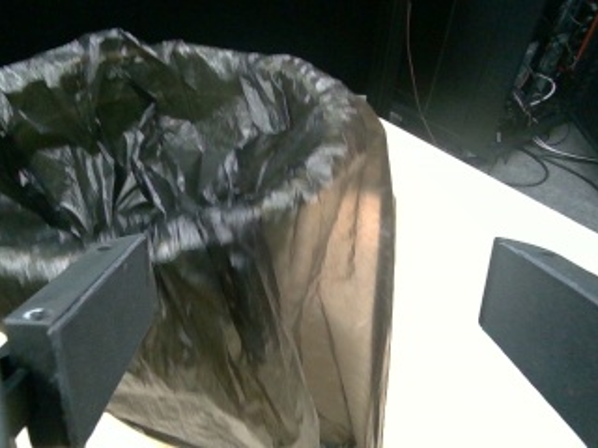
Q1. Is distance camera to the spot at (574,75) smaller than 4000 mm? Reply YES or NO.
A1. YES

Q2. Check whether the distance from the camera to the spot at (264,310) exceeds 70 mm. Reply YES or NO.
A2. YES

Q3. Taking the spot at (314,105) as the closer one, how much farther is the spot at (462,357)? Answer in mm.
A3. approx. 104 mm

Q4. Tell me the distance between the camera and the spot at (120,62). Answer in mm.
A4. approx. 277 mm

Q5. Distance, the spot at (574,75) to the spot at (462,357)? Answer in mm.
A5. approx. 2045 mm

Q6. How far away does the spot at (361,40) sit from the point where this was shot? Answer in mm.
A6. approx. 1635 mm

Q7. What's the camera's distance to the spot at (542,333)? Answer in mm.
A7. approx. 80 mm

